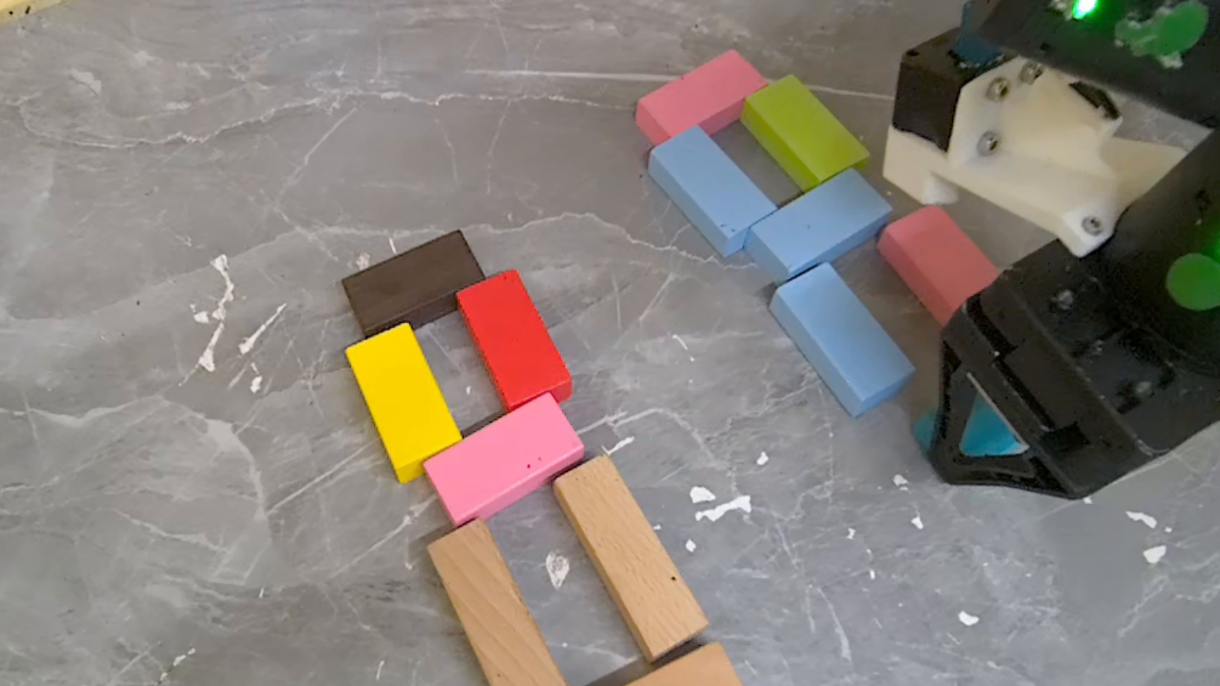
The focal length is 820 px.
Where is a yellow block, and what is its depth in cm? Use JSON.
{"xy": [402, 402], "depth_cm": 34.0}
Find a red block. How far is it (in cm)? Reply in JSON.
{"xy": [511, 338], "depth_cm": 34.9}
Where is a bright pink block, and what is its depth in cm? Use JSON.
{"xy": [503, 459], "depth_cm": 32.5}
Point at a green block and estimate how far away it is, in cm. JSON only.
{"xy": [803, 129], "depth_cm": 38.3}
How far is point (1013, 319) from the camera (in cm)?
25.0
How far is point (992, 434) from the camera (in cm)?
28.5
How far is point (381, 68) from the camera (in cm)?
44.1
